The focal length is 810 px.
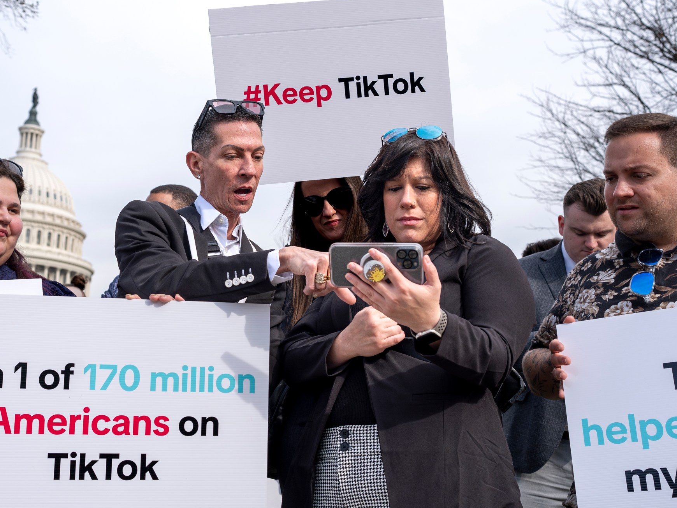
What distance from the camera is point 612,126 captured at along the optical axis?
347 cm

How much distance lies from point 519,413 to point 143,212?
8.10 ft

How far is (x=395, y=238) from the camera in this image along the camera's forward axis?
3124 millimetres

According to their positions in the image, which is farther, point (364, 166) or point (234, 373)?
point (364, 166)

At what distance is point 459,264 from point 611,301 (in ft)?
2.60

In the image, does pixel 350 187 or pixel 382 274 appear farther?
pixel 350 187

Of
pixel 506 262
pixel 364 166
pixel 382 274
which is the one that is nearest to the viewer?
pixel 382 274

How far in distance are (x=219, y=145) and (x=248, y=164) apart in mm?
165

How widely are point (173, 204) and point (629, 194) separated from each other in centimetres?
393

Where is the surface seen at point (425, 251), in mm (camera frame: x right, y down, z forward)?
(323, -11, 3038)

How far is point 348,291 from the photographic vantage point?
2661 millimetres

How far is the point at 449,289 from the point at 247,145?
4.48ft

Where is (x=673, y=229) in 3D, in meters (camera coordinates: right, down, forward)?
(1.32, -0.10, 3.28)

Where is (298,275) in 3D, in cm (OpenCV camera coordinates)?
(-19, 10, 377)

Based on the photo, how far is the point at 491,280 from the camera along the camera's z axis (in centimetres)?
285

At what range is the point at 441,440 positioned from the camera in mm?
2623

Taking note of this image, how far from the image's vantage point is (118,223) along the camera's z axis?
334 centimetres

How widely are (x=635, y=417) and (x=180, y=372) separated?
5.36 feet

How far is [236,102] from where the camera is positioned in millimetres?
3844

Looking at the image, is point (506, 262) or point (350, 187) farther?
point (350, 187)

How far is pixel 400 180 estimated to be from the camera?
3055mm

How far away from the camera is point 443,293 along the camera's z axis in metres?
2.87

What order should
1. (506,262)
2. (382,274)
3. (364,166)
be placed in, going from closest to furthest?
(382,274) → (506,262) → (364,166)
